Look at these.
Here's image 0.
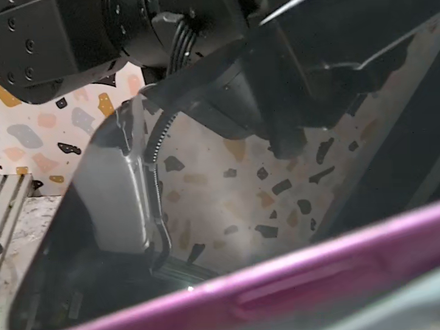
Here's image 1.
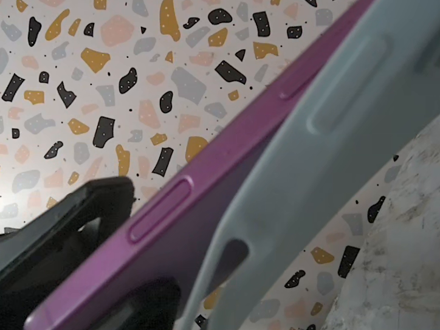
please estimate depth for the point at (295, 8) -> 73.6 centimetres
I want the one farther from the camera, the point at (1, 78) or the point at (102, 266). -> the point at (1, 78)
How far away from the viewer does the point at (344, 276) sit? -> 76.5 centimetres
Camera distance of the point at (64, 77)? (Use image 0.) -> 19.0 centimetres
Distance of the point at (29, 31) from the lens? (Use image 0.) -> 18.4 centimetres
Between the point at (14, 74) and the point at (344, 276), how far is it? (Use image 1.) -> 71.0 centimetres
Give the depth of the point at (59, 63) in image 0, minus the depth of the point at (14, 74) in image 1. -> -56.2 centimetres
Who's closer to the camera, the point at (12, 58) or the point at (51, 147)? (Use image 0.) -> the point at (12, 58)
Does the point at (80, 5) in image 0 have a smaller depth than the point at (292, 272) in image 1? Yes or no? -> yes
